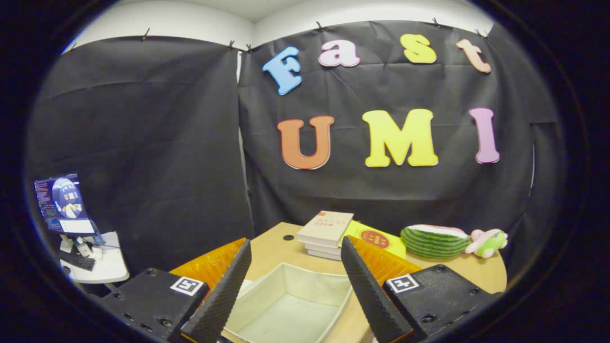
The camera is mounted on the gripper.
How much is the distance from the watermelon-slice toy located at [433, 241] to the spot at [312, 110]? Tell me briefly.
Close to 93.4 centimetres.
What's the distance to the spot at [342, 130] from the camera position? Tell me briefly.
Approximately 91.4 centimetres.
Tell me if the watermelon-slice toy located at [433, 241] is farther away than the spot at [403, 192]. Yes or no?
no
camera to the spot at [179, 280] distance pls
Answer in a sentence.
That's 5.9 centimetres.
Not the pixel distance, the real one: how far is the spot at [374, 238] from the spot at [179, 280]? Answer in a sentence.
My estimate is 68.9 centimetres.
